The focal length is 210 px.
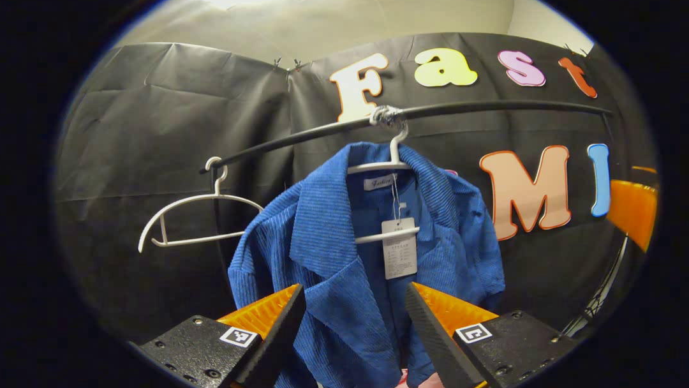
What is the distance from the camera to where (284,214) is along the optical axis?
0.192 m

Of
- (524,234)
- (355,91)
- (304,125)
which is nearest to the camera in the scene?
(524,234)

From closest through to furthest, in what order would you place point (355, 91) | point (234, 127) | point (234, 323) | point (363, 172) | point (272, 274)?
point (234, 323) < point (272, 274) < point (363, 172) < point (234, 127) < point (355, 91)

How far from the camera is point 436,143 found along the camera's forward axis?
0.586 metres

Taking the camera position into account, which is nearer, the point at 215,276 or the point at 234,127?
the point at 215,276

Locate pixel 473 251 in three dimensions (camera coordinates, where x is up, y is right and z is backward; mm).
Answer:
(-99, 193, -251)

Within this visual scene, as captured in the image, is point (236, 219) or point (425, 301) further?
point (236, 219)

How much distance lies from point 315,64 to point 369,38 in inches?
12.87

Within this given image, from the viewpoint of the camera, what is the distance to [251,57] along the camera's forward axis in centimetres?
67.9

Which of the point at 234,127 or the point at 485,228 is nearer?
the point at 485,228

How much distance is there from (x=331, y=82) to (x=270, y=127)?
358 millimetres

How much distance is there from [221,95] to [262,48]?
49.9 cm

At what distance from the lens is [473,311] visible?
7.9 centimetres

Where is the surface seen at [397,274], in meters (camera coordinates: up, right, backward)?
(-0.126, 0.072, -0.255)

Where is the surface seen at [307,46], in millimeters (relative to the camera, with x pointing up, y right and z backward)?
(958, -223, -870)

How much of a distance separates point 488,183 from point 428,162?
1.373ft

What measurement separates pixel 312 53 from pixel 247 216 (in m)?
1.033

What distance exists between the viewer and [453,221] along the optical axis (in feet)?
0.734

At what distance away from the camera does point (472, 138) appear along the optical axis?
0.523 metres

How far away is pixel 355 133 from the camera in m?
0.737

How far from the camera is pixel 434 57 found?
56.5cm

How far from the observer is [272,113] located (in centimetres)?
79.2

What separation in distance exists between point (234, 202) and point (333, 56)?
2.920ft
